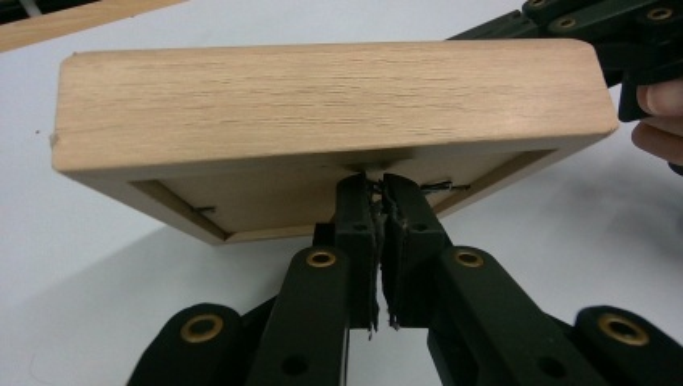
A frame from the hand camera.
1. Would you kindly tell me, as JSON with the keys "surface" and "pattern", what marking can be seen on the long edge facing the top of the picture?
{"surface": "long upper edge of the frame-like object", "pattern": "fine wood grain"}
2. I'm wondering how far pixel x=124, y=129 is from the point seen at x=99, y=274.
12.6 cm.
3. Find which of pixel x=211, y=37 and pixel x=416, y=172 lies farther from the camera.
Pixel x=211, y=37.
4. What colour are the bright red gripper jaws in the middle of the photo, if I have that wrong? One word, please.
Black
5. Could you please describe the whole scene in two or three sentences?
A black gripper with brass-coloured rings at its joints reaches towards the recessed side of a light wooden, frame-like object above a white surface. Another black jointed mechanism is at the upper right, with part of a person's hand beside it. A strip of wood also crosses the upper left corner.
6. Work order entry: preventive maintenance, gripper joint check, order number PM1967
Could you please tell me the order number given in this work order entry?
The order number is PM1967.
7. Please tell me the depth of the point seen at x=99, y=274 as seen from the camera.
16.8 cm.
8. Of pixel x=469, y=195 and pixel x=395, y=50, which is a longer way from the camera?
Pixel x=469, y=195.
